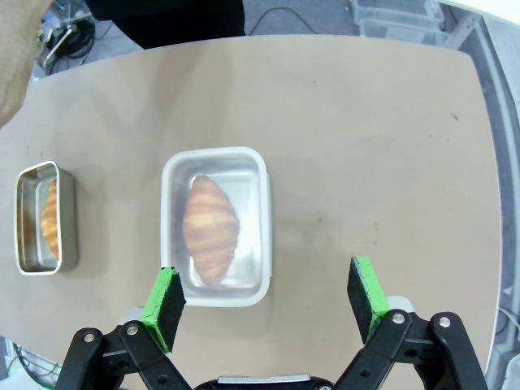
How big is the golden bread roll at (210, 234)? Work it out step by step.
True size ≈ 13.8 cm
Edges: (210, 179), (210, 285)
Size in the image = 285 − 179 = 106 px
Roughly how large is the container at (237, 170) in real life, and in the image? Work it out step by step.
True size ≈ 19.5 cm
Edges: (216, 149), (216, 305)
Size in the image = 305 − 149 = 156 px
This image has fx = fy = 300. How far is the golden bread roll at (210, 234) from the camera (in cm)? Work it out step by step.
Depth = focal length × true size ÷ size in the image = 300 × 13.8 ÷ 106 = 39.1 cm
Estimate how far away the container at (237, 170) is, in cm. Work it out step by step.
Depth = focal length × true size ÷ size in the image = 300 × 19.5 ÷ 156 = 37.5 cm
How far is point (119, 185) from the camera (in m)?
0.433
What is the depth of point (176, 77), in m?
0.446
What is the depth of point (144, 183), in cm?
42.7
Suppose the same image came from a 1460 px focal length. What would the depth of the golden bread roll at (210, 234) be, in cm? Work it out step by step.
Depth = focal length × true size ÷ size in the image = 1460 × 13.8 ÷ 106 = 190.1 cm
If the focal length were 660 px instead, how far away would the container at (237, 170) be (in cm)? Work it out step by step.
Depth = focal length × true size ÷ size in the image = 660 × 19.5 ÷ 156 = 82.5 cm
